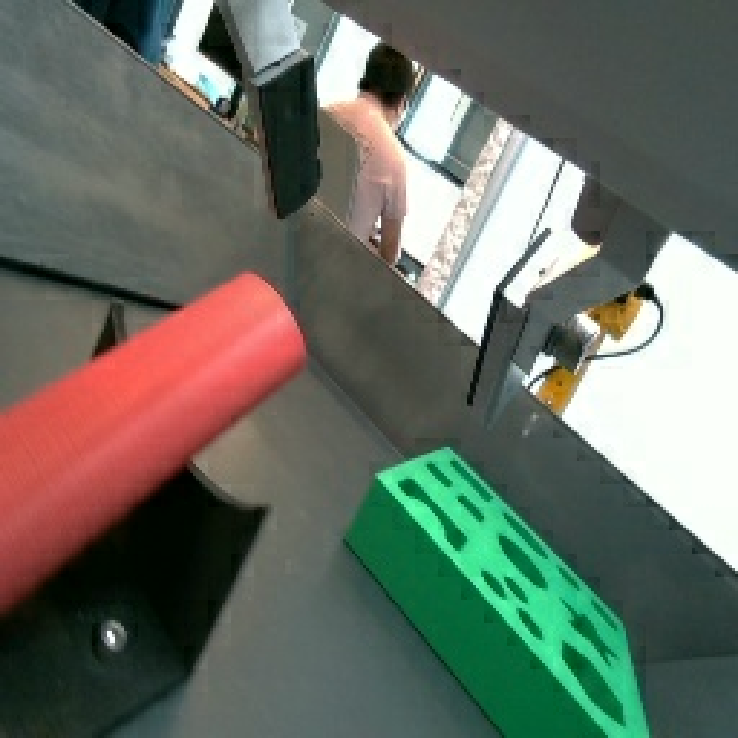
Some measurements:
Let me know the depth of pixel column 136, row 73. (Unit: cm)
Close to 47.3 centimetres.
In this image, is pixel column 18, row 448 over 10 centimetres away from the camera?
Yes.
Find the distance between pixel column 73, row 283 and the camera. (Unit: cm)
Looks like 38.6 centimetres.
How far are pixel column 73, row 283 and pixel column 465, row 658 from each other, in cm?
It comes to 39.1 centimetres.
